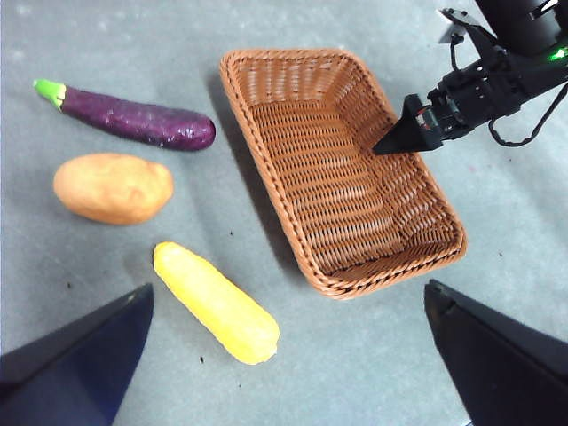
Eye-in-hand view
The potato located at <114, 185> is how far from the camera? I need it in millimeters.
326 mm

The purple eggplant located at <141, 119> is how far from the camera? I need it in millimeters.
396 mm

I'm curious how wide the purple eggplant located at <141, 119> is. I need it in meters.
0.036 m

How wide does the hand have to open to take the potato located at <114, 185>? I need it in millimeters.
61 mm

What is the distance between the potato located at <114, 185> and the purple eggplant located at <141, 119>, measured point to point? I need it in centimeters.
9.9 cm

